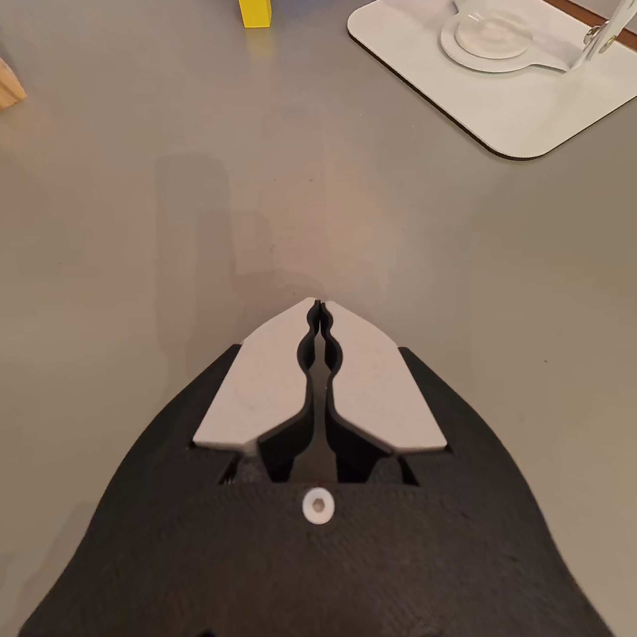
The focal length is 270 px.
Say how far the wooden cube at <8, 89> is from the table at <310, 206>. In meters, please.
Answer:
0.284 m
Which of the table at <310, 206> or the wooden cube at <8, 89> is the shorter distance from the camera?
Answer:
the table
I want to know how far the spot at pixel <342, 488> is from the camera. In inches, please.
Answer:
2.1 in
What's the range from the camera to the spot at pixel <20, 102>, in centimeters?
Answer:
23.5 cm
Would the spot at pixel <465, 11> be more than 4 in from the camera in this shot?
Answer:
yes
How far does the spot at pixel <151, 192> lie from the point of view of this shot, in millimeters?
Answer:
199 mm
